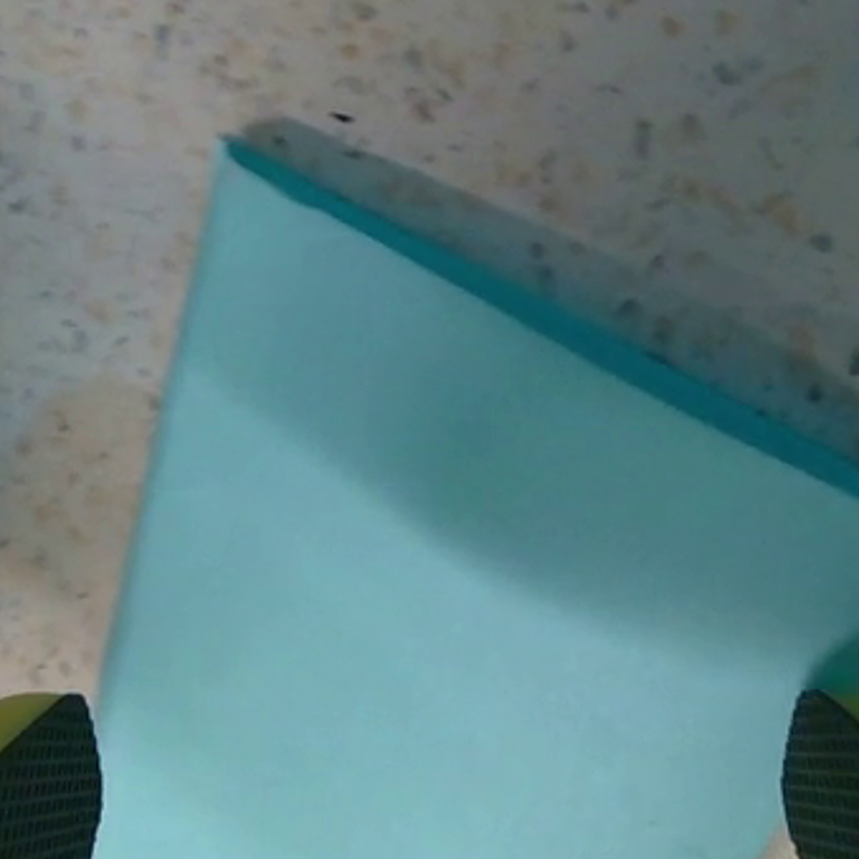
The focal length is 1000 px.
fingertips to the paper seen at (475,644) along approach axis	2cm
